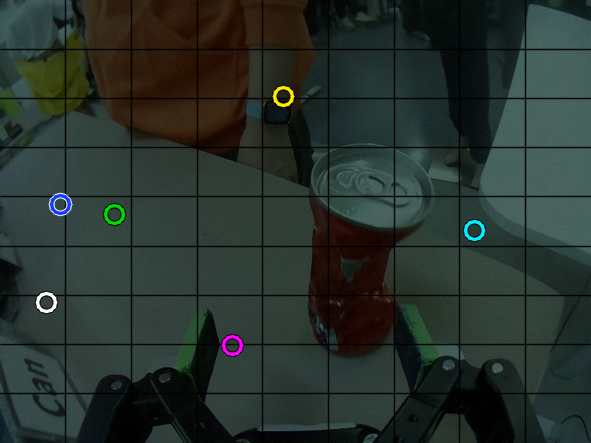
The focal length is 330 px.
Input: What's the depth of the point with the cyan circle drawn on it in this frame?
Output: 126.2 cm
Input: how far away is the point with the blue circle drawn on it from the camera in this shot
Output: 44.2 cm
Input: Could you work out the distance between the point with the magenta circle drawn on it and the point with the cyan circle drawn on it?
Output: 130.3 cm
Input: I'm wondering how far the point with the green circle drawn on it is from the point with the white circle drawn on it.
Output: 14.0 cm
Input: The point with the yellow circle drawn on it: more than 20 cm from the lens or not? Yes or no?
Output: yes
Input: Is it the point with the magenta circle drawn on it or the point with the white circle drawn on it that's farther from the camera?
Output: the point with the white circle drawn on it
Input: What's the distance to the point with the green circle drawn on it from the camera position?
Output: 37.6 cm
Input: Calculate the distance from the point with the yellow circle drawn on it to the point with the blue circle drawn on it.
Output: 38.6 cm
